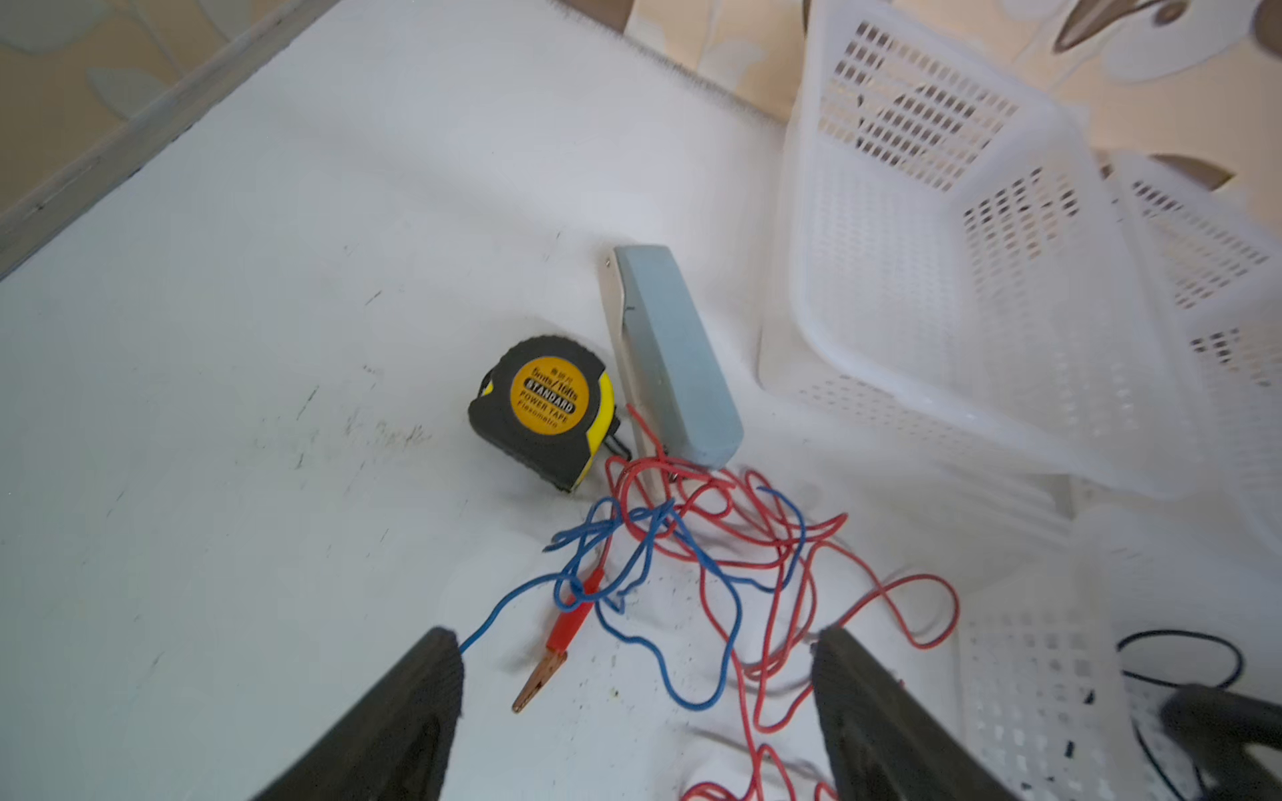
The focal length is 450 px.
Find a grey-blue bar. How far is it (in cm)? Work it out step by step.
Position in the image: (672, 348)
Opposite edges: (619, 244), (705, 467)
Size in pixels = sqrt((705 - 619)**2 + (467 - 244)**2) = 239 px
Real size ~ 13.8 cm
Depth = focal length * real size / size in pixels = 450 * 13.8 / 239 = 26.0 cm
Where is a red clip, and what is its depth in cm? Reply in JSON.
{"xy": [575, 619], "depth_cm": 22.5}
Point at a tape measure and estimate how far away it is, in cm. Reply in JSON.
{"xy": [549, 398], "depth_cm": 23.7}
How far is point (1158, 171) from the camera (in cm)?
40.8
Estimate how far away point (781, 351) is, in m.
0.267
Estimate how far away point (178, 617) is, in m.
0.192
